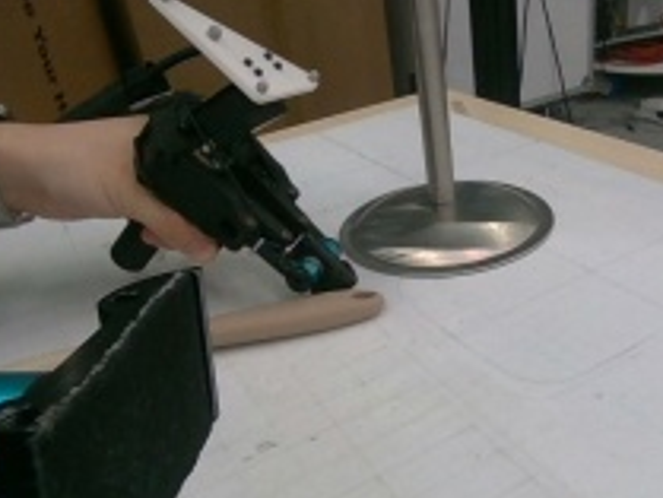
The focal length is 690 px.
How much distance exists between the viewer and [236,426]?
323mm

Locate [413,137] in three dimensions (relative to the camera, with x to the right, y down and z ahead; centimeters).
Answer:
(8.1, -10.6, 66.1)

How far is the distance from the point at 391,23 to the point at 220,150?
2086mm

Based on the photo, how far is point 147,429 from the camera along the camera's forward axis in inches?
3.16

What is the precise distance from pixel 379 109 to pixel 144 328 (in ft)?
2.346

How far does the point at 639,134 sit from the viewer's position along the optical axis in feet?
8.323

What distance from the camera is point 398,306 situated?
1.291 ft

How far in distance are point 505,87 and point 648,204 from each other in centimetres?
125.0

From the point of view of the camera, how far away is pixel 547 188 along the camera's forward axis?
50.5cm

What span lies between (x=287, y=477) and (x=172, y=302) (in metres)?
0.218

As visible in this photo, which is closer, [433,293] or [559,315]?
[559,315]

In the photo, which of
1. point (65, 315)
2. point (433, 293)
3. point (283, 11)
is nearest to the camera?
point (433, 293)

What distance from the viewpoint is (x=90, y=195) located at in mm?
396

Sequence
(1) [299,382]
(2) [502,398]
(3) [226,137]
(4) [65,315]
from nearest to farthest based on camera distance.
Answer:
(2) [502,398] → (1) [299,382] → (3) [226,137] → (4) [65,315]

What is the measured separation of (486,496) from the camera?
0.840ft

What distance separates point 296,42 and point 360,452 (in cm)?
195.2

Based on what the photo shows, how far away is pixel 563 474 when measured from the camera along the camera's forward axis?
0.258 m

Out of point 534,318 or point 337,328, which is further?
point 337,328

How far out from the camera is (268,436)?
312mm

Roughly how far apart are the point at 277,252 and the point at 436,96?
14.2 cm

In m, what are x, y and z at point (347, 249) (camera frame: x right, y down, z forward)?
(0.012, 0.000, 0.463)

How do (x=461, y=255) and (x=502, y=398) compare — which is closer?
(x=502, y=398)

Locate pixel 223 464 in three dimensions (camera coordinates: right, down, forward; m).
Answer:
(-0.045, 0.093, 0.301)
